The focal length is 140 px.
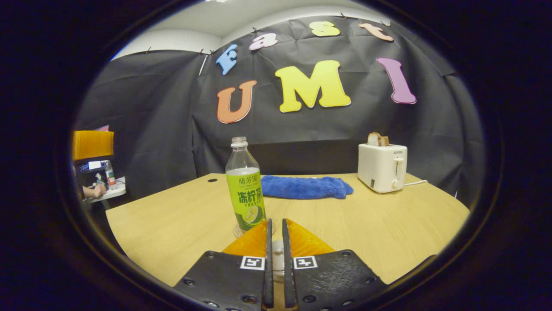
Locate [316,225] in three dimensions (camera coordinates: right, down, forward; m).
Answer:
(0.094, 0.138, 0.271)

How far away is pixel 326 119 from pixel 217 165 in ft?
2.382

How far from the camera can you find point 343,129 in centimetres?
52.3

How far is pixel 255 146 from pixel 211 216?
1.601ft

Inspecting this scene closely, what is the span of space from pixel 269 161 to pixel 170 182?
2.384ft

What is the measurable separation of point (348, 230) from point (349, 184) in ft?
0.932

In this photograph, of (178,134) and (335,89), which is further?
(178,134)

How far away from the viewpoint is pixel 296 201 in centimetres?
40.5

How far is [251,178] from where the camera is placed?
23.3 centimetres

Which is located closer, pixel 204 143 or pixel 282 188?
pixel 282 188

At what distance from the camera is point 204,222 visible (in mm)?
306

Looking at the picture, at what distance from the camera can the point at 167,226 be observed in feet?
0.876

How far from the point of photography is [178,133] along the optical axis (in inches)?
31.61

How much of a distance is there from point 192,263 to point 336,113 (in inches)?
27.91

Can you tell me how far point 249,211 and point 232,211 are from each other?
153mm

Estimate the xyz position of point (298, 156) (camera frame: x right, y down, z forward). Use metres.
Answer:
(0.123, -0.066, 0.653)

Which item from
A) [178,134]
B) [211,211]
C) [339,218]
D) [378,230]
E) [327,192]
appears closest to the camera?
[378,230]

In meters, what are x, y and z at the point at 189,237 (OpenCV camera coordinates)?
(-0.182, 0.172, 0.235)

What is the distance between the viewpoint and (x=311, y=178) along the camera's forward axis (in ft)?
1.840

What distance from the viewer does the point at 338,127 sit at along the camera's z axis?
1.746 ft

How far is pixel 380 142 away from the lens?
36.8 centimetres

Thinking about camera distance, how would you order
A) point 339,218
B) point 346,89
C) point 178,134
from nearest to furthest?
point 339,218
point 346,89
point 178,134

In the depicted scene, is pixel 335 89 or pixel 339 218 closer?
pixel 339 218
